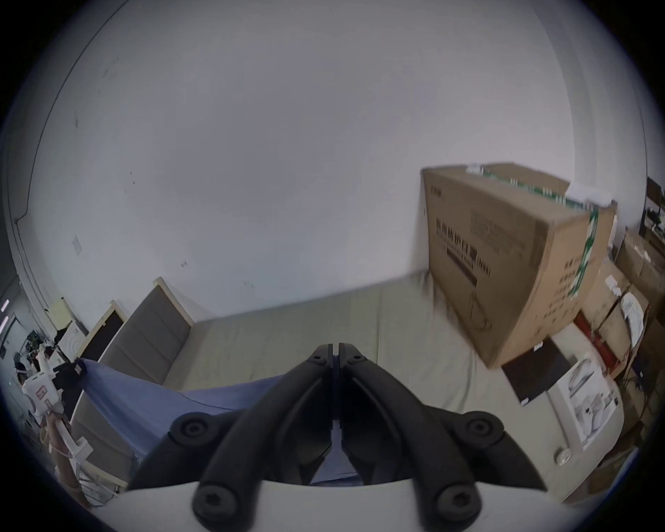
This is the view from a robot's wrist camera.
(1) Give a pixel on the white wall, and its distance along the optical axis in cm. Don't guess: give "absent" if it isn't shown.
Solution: (x=270, y=138), 64 cm
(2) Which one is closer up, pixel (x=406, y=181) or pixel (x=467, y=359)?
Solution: Pixel (x=467, y=359).
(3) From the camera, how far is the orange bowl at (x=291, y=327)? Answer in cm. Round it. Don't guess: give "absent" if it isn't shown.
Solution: absent
